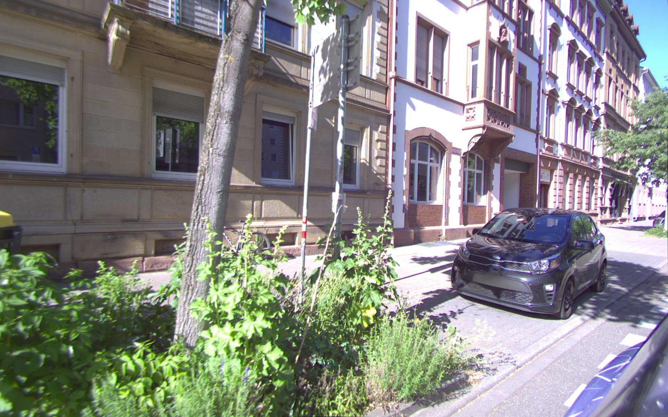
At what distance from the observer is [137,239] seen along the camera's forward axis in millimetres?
6163

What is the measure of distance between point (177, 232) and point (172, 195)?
27.1 inches

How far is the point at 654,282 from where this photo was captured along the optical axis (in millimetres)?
7332

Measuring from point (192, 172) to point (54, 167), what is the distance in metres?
2.23

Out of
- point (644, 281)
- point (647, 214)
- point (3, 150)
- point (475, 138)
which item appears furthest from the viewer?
point (647, 214)

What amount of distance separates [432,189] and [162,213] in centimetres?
988

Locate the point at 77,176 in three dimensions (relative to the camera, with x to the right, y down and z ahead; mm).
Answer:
(-4133, -440, 5668)

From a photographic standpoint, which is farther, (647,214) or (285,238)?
(647,214)

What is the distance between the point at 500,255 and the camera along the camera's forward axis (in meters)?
4.95

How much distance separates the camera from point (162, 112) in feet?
22.0

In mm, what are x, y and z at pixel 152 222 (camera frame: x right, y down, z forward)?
(-3312, 320, 6454)

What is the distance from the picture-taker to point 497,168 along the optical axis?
1533 centimetres

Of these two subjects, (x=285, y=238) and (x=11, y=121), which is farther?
(x=11, y=121)

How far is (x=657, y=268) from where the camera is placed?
29.1 ft

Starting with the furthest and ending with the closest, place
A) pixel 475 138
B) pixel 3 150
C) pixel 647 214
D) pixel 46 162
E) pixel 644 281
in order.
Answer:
pixel 647 214 → pixel 475 138 → pixel 3 150 → pixel 644 281 → pixel 46 162

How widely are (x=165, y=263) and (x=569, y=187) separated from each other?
23.7m

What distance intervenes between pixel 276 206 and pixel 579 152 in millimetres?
22353

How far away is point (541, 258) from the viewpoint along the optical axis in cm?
469

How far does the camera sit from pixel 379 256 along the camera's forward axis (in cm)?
883

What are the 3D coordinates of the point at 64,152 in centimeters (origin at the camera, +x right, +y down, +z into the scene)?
(-444, -84, 579)

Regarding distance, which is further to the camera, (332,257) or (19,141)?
(19,141)

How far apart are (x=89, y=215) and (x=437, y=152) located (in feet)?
36.7

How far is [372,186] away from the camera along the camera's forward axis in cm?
1027
